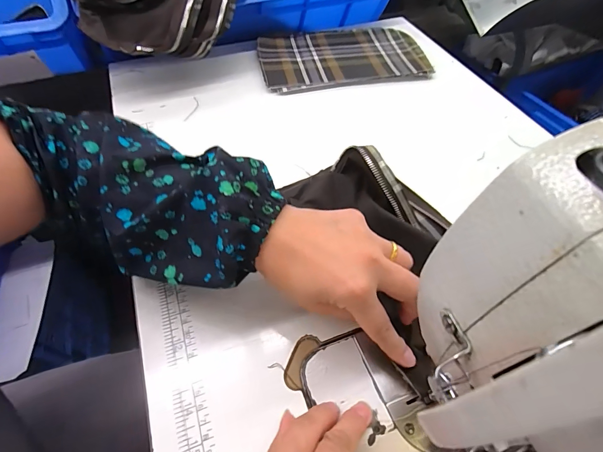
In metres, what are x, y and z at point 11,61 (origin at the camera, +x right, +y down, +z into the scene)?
(-0.399, -0.226, 0.463)

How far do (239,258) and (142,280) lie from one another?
12.0 cm

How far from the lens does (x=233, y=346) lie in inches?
10.99

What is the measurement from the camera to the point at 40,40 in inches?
17.98

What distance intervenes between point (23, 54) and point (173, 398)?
50.1 cm

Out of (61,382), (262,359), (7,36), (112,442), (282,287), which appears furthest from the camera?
(7,36)

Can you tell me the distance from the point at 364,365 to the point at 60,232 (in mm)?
737

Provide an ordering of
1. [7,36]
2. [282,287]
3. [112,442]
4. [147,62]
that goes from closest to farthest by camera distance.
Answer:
1. [282,287]
2. [112,442]
3. [7,36]
4. [147,62]

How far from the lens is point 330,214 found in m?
0.27

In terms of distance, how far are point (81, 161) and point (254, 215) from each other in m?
0.14

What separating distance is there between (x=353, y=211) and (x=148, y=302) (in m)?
0.20

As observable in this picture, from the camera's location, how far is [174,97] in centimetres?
47.6

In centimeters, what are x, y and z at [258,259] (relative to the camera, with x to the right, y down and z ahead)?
(-3.1, 2.5, 24.7)

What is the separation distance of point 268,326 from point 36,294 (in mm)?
620

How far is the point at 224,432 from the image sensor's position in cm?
24.2

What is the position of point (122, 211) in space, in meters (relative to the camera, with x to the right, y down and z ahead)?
(-0.136, -0.011, 0.255)

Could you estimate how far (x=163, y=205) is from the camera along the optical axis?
0.24 meters

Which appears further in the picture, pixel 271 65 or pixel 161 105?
pixel 271 65

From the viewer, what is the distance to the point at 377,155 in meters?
0.33

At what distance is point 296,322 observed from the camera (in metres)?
0.29

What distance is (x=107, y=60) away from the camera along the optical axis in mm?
527

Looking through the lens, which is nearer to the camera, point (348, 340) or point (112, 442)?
point (348, 340)

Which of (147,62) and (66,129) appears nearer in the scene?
(66,129)
